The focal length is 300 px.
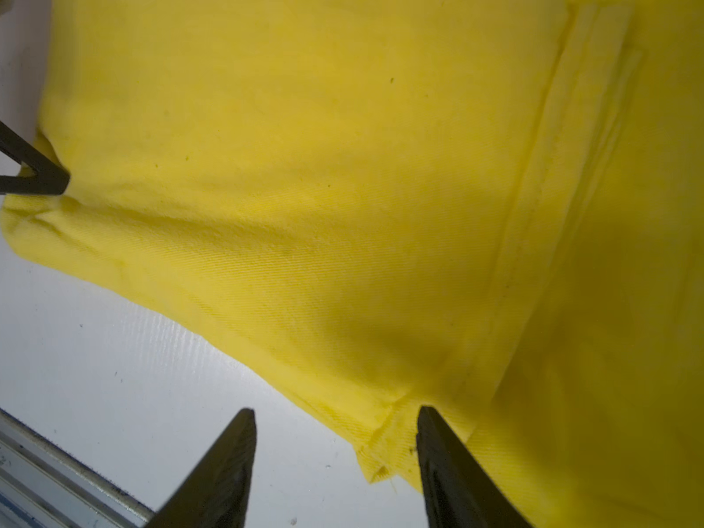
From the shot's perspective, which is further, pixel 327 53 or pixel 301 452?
pixel 301 452

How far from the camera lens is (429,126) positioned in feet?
0.445

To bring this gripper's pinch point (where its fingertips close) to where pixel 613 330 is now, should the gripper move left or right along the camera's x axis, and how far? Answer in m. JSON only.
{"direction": "right", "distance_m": 0.117}

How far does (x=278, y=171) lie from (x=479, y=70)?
3.94 inches

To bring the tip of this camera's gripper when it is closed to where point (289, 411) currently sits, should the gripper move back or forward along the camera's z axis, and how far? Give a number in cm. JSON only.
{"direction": "forward", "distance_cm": 8.0}

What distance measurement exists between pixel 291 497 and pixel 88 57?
28.0 centimetres

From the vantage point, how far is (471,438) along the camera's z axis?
14.2cm

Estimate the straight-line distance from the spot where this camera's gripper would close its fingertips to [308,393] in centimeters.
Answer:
6.9

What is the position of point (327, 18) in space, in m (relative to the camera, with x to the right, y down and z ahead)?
(-0.012, -0.110, 0.139)

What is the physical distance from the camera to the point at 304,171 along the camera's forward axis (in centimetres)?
14.2

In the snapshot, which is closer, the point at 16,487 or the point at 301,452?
the point at 301,452

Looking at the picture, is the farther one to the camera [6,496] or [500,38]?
[6,496]

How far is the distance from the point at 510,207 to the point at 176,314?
191 mm

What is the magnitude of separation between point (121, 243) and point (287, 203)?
0.353ft

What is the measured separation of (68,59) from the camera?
0.171 m

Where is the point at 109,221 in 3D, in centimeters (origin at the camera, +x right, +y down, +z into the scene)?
(-14.7, -2.4, 16.7)

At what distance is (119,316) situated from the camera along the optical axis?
0.644 feet

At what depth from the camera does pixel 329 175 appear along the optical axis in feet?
0.459

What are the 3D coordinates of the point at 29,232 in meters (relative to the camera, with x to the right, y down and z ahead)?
(-0.218, -0.020, 0.184)

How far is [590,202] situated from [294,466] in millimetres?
198

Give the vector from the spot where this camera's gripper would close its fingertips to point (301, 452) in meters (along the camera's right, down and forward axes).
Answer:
(-0.023, 0.057, 0.081)

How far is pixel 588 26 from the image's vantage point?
128 millimetres

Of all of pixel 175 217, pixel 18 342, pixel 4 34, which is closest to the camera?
pixel 175 217

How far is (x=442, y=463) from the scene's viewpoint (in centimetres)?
7.5

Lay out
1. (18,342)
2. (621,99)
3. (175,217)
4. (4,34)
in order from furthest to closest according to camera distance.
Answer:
(18,342) → (4,34) → (175,217) → (621,99)

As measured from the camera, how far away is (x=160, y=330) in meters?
0.189

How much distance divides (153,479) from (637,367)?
281 mm
